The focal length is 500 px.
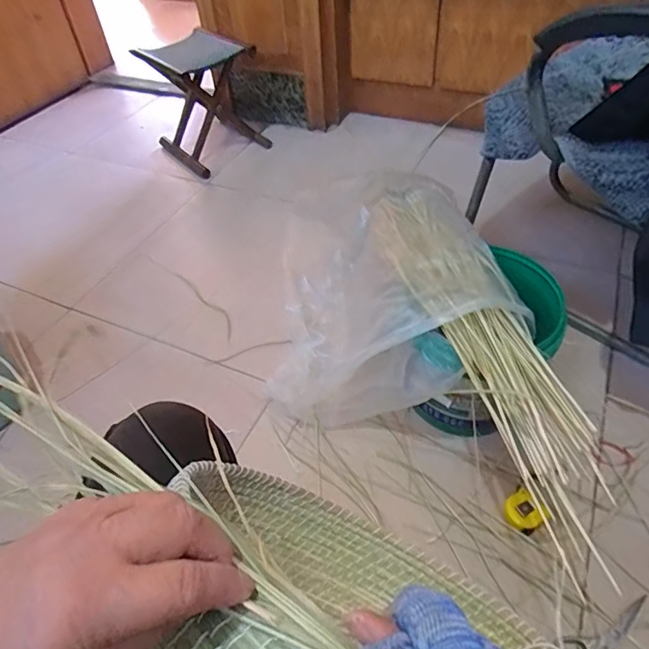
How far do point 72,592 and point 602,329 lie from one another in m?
1.16

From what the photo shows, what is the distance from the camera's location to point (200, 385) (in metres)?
1.09

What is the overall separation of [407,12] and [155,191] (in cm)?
98.5

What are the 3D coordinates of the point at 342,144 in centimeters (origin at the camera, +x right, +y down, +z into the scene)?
(6.3, -65.2, 179.1)

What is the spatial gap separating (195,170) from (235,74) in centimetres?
46.4

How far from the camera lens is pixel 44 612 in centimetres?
18.5

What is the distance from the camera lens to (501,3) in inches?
55.92

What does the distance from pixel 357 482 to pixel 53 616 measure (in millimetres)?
766

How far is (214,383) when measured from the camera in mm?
1086

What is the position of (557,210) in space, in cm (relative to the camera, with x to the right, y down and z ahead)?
(67.4, -33.0, 145.5)

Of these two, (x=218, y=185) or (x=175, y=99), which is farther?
(x=175, y=99)

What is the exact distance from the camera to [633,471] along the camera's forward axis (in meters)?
0.90

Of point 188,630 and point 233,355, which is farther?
point 233,355

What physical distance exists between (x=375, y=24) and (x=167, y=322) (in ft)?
3.89

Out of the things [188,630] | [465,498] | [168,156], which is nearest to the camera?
[188,630]

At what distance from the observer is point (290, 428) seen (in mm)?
990

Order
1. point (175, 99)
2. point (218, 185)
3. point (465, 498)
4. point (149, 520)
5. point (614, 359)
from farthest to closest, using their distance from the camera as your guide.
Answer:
point (175, 99)
point (218, 185)
point (614, 359)
point (465, 498)
point (149, 520)

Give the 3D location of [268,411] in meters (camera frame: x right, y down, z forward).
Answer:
(-0.114, 0.174, 1.018)

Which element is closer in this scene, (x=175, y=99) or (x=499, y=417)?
(x=499, y=417)

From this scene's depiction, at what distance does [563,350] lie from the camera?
1042 millimetres

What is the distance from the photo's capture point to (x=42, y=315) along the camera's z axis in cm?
124.5

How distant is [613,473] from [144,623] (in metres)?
0.91

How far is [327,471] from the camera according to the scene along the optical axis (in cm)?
93.0
